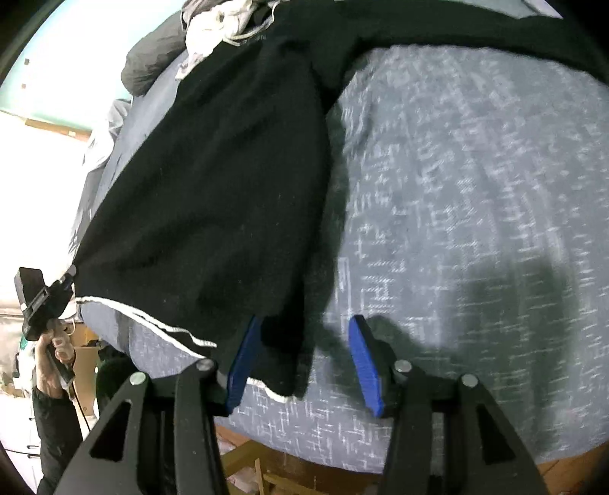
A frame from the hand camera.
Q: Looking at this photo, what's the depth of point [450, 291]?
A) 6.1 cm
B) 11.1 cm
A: B)
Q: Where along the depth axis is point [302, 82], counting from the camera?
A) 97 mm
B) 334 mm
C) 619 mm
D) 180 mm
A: D)
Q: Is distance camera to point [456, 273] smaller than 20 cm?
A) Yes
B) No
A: A)
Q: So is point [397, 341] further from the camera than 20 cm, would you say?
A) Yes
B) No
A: B)
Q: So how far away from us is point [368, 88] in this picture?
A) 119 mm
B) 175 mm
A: B)
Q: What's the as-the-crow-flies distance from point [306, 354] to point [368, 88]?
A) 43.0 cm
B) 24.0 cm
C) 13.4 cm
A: B)
